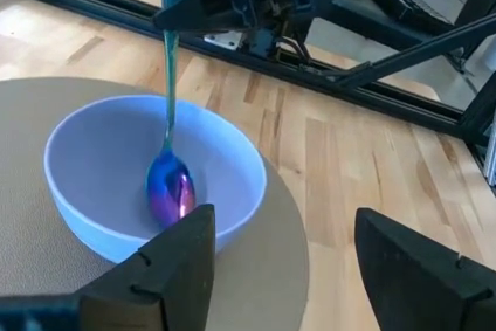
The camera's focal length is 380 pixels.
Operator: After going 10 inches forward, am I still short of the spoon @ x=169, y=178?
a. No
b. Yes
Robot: a
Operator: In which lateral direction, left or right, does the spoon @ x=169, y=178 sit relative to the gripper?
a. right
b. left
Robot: b
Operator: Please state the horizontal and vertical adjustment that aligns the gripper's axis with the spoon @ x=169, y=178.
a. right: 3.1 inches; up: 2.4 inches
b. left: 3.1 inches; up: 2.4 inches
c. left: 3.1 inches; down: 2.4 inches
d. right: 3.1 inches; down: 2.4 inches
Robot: c
